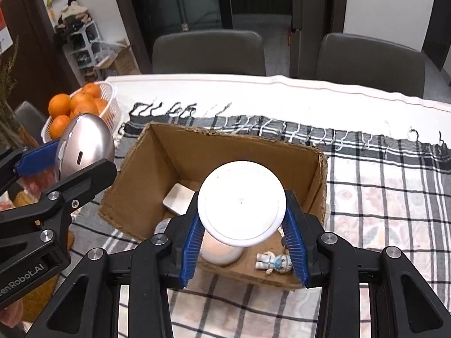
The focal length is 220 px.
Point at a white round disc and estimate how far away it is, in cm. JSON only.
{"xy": [242, 198], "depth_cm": 9.4}
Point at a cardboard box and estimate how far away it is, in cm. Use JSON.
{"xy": [168, 154], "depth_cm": 33.2}
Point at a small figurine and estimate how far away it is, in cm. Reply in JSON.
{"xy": [270, 263], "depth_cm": 26.4}
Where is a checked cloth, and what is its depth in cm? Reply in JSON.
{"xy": [406, 194], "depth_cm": 32.7}
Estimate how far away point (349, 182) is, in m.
0.365
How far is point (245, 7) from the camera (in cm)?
285.5
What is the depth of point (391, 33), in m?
1.044
